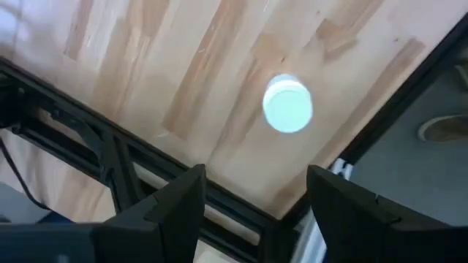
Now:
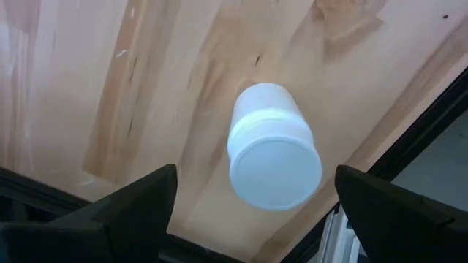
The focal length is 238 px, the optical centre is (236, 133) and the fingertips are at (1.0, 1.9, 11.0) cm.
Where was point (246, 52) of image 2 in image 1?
[276, 54]
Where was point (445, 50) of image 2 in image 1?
[398, 60]
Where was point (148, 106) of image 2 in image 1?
[211, 85]
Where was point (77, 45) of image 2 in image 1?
[177, 44]
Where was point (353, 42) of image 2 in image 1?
[341, 52]
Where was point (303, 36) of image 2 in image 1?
[311, 47]
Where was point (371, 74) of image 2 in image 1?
[352, 73]
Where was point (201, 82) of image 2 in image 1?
[247, 71]
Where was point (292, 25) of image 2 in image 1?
[305, 40]
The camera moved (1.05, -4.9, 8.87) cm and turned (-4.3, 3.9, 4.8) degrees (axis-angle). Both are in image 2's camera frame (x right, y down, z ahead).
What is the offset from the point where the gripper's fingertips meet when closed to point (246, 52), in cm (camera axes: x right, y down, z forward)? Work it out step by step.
In image 1: (276, 54)
Lens distortion: small
Without the rotation = (276, 54) rotated by (4.3, -3.9, -4.8) degrees = (253, 32)
Parallax in y = 32 - 52 = -20 px
Pixels from centre = 32 - 133 = -101 px
Depth = (focal length × move down - pixels from centre × move ahead) / parallax = (238 × (-4.9) - (-101) × 8.87) / (-20) = (-1166.2 - (-895.87)) / (-20) = -270.33 / (-20) = 13.5 cm
Right of the camera = (x - centre x) × depth / focal length = (246 - 236) × 13.5 / 238 = 0.6 cm
Down from the camera = (y - centre y) × depth / focal length = (52 - 133) × 13.5 / 238 = -4.6 cm
From the fingertips = (right, down, depth) - fingertips = (0.6, -4.6, 13.5) - (1.0, 1.9, 11.0) = (-0.4, -6.5, 2.5) cm
Would the fingertips close on that exact spot? no
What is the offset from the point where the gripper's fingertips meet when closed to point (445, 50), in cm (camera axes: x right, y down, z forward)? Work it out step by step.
In image 1: (398, 60)
Lens distortion: small
Without the rotation = (398, 60) rotated by (4.3, -3.9, -4.8) degrees = (372, 31)
Parallax in x = 372 - 445 = -73 px
Pixels from centre = 372 - 236 = 136 px
Depth = (focal length × move right - pixels from centre × move ahead) / parallax = (238 × 1.05 - 136 × 8.87) / (-73) = (249.9 - 1206.32) / (-73) = -956.42 / (-73) = 13.1 cm
Right of the camera ≈ 11.7 cm
Down from the camera ≈ -4.7 cm
From the fingertips = (right, down, depth) - fingertips = (11.7, -4.7, 13.1) - (1.0, 1.9, 11.0) = (10.7, -6.6, 2.1) cm
Would the fingertips close on that exact spot? no
